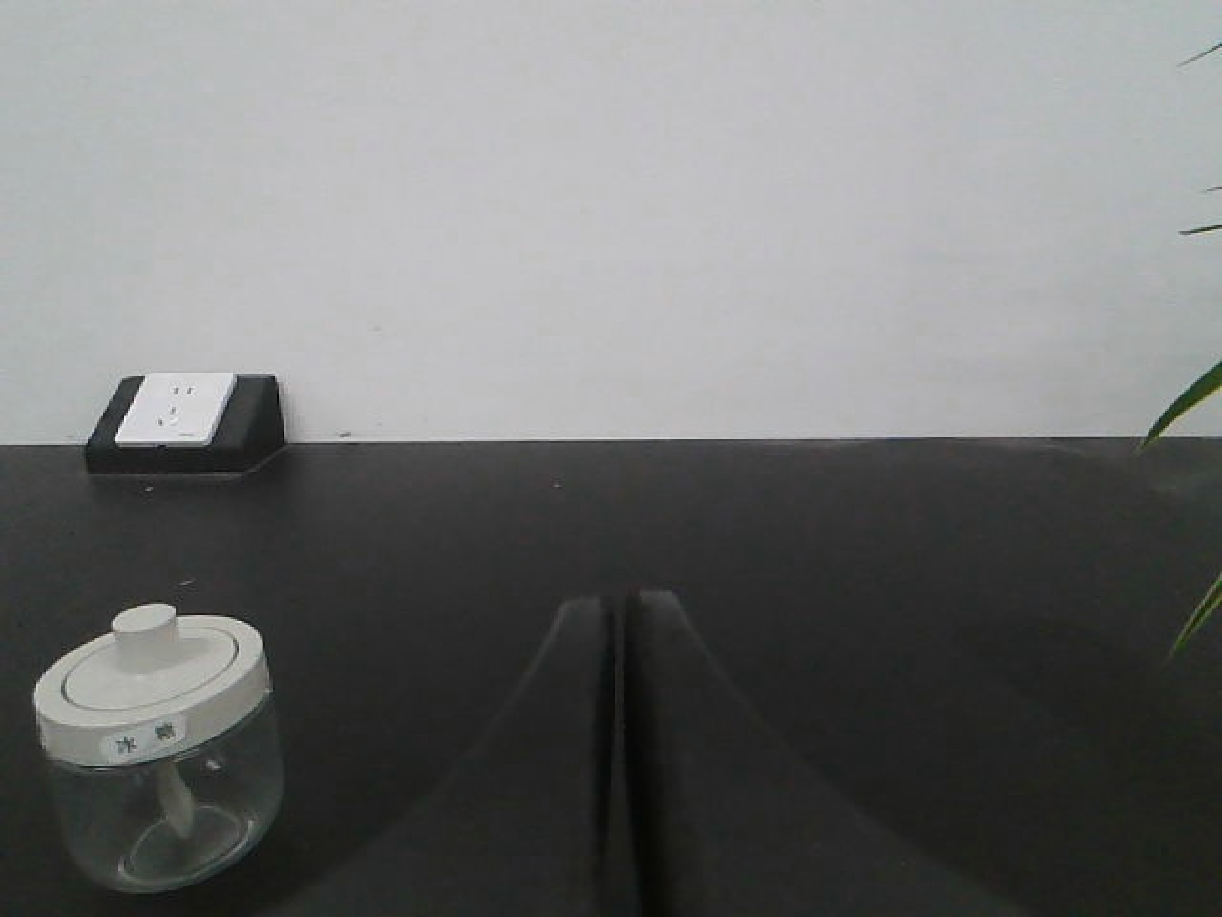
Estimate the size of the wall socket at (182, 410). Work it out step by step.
Real size ≈ 8.9 cm
Edges: (128, 410), (224, 410)
Size in pixels = 224 − 128 = 96 px
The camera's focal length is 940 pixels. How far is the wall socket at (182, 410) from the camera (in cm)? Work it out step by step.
Distance = focal length × real size ÷ size in pixels = 940 × 8.9 ÷ 96 = 87.1 cm
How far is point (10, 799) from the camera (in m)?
0.423
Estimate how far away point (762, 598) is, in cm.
58.6
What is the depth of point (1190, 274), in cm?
83.8
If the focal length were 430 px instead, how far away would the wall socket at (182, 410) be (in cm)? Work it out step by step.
Distance = focal length × real size ÷ size in pixels = 430 × 8.9 ÷ 96 = 39.9 cm
